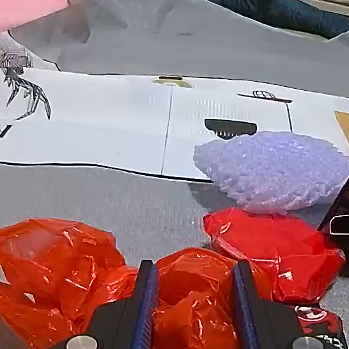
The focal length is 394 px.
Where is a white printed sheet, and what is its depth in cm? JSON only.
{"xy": [101, 121], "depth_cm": 39.7}
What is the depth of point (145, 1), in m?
0.91
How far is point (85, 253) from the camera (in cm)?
13.9
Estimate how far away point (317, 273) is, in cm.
20.8
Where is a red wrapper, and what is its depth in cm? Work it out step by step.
Location: (273, 243)
Edge pixels: (231, 207), (324, 295)
Size in the image = sqrt((324 - 231)^2 + (295 - 207)^2) = 128 px
Real size: about 7.6 cm
Depth = focal length * real size / size in the image = 394 * 7.6 / 128 = 23.4 cm
